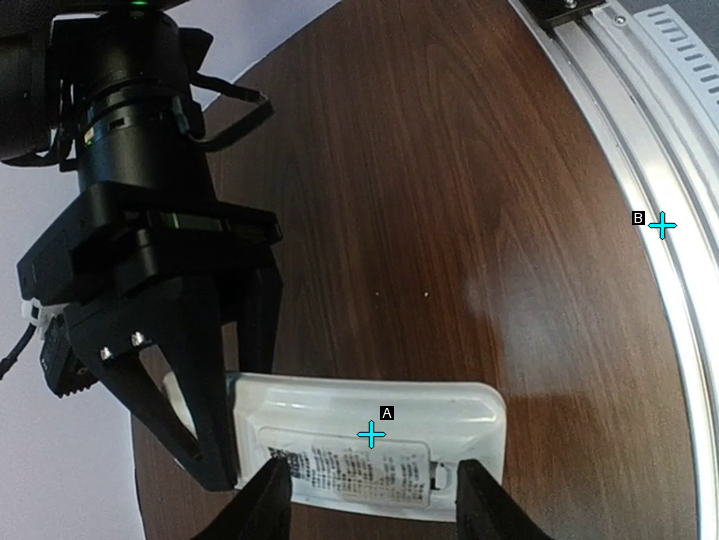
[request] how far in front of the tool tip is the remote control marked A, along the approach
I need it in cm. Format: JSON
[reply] {"value_cm": 1.3}
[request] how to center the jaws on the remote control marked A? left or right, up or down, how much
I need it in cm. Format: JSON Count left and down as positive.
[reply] {"left_cm": 0.1, "down_cm": -0.5}
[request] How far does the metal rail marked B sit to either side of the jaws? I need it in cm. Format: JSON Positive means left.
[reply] {"left_cm": -18.3}
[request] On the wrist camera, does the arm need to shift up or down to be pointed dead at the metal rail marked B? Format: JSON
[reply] {"value": "up"}
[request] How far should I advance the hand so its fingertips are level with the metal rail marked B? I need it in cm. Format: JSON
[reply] {"value_cm": 12.5}
